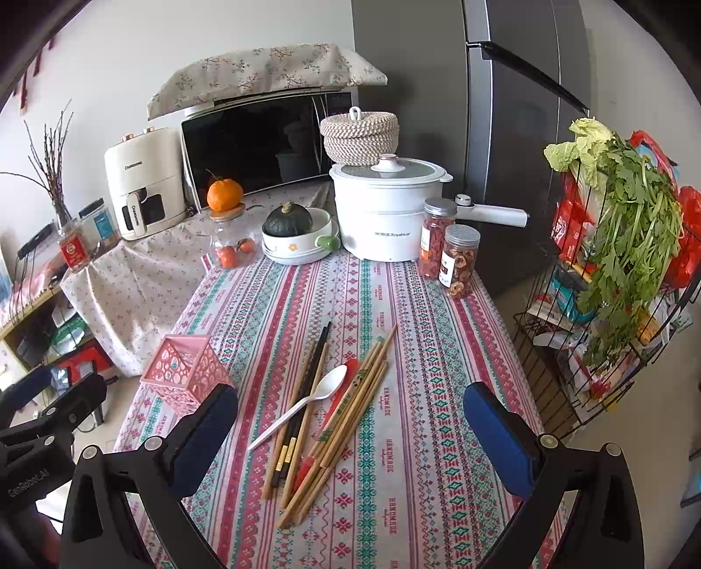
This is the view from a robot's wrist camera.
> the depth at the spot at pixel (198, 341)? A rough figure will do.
277 millimetres.
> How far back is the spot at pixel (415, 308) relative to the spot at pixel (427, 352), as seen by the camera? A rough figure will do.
70 millimetres.
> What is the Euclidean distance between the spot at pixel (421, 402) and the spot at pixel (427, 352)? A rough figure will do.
81 millimetres.
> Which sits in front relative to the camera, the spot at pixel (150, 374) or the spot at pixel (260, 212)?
The spot at pixel (150, 374).
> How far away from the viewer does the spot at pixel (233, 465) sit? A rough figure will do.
253 millimetres.
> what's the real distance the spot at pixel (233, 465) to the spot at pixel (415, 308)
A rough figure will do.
355 millimetres.
